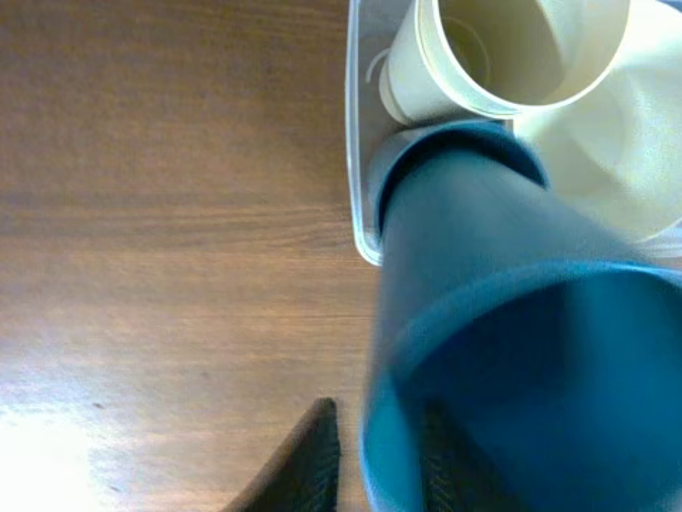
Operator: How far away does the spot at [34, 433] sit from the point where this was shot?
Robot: 16.1 inches
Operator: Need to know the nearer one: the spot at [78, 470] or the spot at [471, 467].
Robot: The spot at [471, 467]
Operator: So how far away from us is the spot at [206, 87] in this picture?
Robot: 14.8 inches
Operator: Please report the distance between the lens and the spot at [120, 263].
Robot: 15.5 inches
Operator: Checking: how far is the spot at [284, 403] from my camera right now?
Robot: 16.4 inches
